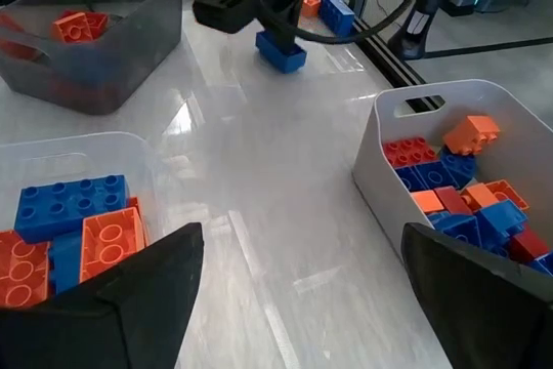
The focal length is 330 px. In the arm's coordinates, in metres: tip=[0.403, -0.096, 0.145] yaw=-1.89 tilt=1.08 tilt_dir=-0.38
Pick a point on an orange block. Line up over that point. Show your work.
Orange block: pixel (18, 270)
Spot straight below the gripper: (261, 357)
Offset right in the picture ≈ -0.155 m
Offset up in the picture ≈ 0.038 m
Picture right, in the arm's axes = (cos(yaw), sin(yaw)) = (cos(-1.89), sin(-1.89)) = (-0.314, -0.949)
Picture up, in the arm's axes = (-sin(yaw), cos(yaw)) = (0.949, -0.314)
Move = offset right × picture right + offset up × picture up = -0.155 × (-0.314, -0.949) + 0.038 × (0.949, -0.314) = (0.085, 0.135) m
Target = tip + move = (0.403, -0.096) + (0.085, 0.135) = (0.488, 0.039) m
Distance to move = √(0.085² + 0.135²) = 0.160 m
Lined up before the move (within 0.02 m)? 0.160 ≥ 0.02, so no
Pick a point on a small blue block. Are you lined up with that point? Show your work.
Small blue block: pixel (433, 173)
Spot straight below the gripper: (261, 357)
Offset right in the picture ≈ 0.153 m
Offset up in the picture ≈ 0.149 m
Picture right, in the arm's axes = (cos(yaw), sin(yaw)) = (cos(-1.89), sin(-1.89)) = (-0.314, -0.949)
Picture up, in the arm's axes = (-sin(yaw), cos(yaw)) = (0.949, -0.314)
Move = offset right × picture right + offset up × picture up = 0.153 × (-0.314, -0.949) + 0.149 × (0.949, -0.314) = (0.093, -0.192) m
Target = tip + move = (0.403, -0.096) + (0.093, -0.192) = (0.496, -0.288) m
Distance to move = √(0.093² + (-0.192)²) = 0.213 m
Lined up (within 0.02 m)? 0.213 ≥ 0.02, so no
